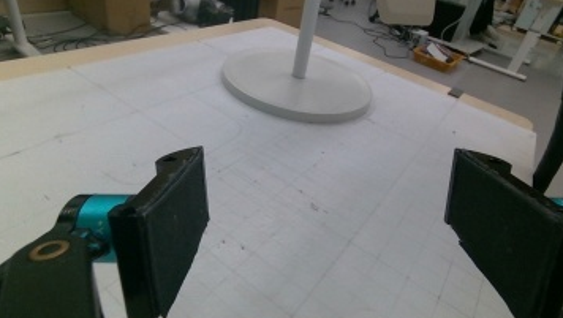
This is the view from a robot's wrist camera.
Give me the depth of the spot at (113, 136). Answer in m. Reply in plain English. Answer: Depth: 0.32 m.
Is it the spot at (26, 5) or the spot at (408, 242) that's farther from the camera? Reply in plain English. Answer: The spot at (26, 5) is more distant.
So is the spot at (549, 87) further from the camera than 4 m, would you say? True or false? Answer: false
how far apart the spot at (549, 87) and the spot at (443, 43)
Answer in m. Reply in plain English. Answer: Around 0.96 m.
How far off is the spot at (541, 75) from whoever took this picture in m? Reply in plain English. Answer: Estimated at 3.12 m.
What depth would a depth sensor at the camera report for the spot at (443, 43) in m? Reply in plain English. Answer: About 3.01 m from the camera.
depth from camera for the spot at (0, 166)
Answer in m. Reply in plain English. Answer: I'd estimate 0.27 m.
What's the straight distance from the spot at (0, 166) over to the spot at (113, 136) in m? Reply in plain English. Answer: Straight line: 0.08 m.
